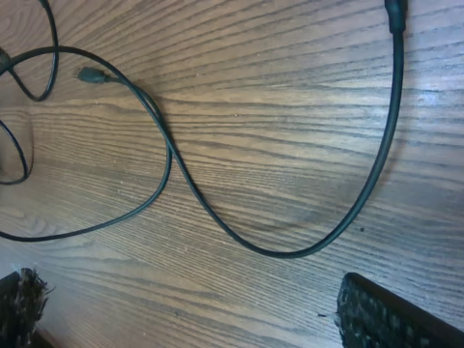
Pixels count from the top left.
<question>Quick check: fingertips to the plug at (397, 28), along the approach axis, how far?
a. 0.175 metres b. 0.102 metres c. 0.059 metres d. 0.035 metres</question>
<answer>b.</answer>
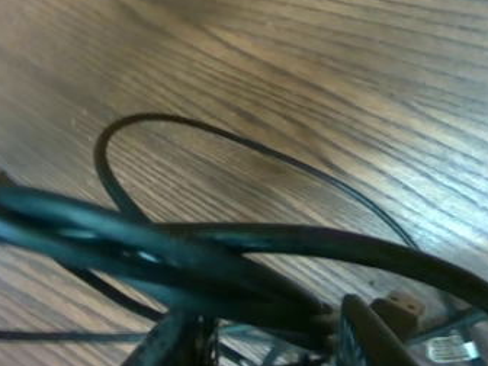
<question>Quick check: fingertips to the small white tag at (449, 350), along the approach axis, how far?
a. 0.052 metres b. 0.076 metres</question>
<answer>b.</answer>
